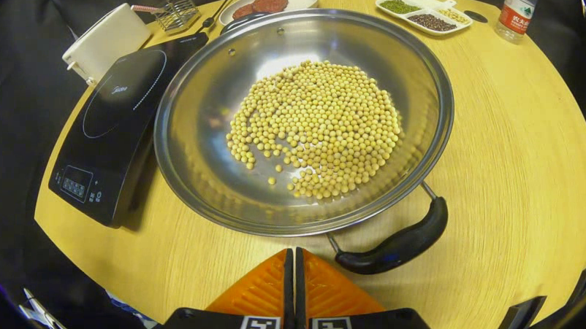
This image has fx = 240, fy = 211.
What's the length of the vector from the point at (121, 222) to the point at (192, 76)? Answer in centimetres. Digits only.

20.2

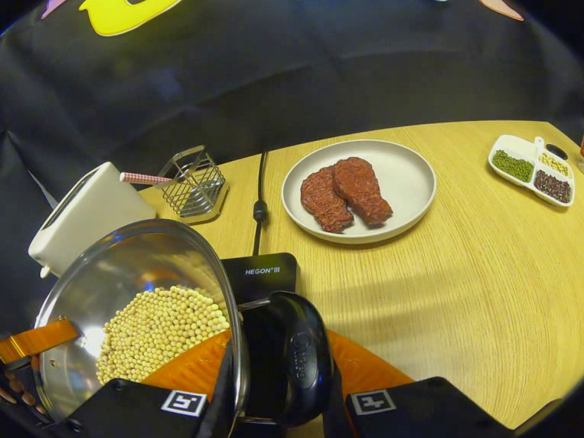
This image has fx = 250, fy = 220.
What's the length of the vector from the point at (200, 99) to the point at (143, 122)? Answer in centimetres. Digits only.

15.6

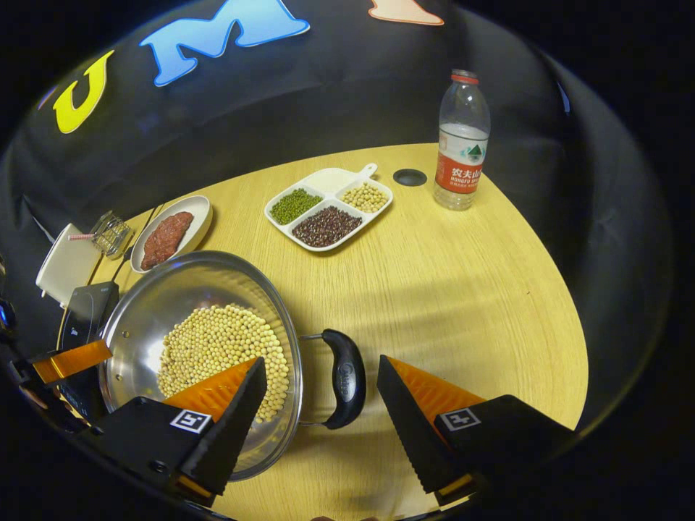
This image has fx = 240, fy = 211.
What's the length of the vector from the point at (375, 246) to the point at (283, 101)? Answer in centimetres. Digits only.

39.8

